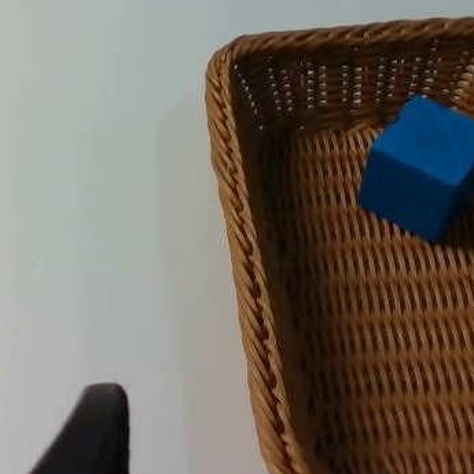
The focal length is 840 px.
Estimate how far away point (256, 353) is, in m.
0.375
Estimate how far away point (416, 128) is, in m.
0.462
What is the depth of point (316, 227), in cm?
49.2
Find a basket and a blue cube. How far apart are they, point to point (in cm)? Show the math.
Basket: pixel (427, 377), depth ≈ 42.5 cm
Blue cube: pixel (427, 157), depth ≈ 44.8 cm
Difference in the image plane ≈ 11.2 cm
Depth difference = 44.8 − 42.5 = 2.3 cm
Straight-line distance = √(difference in the image plane² + depth difference²) = √(11.2² + 2.3²) = 11.4 cm
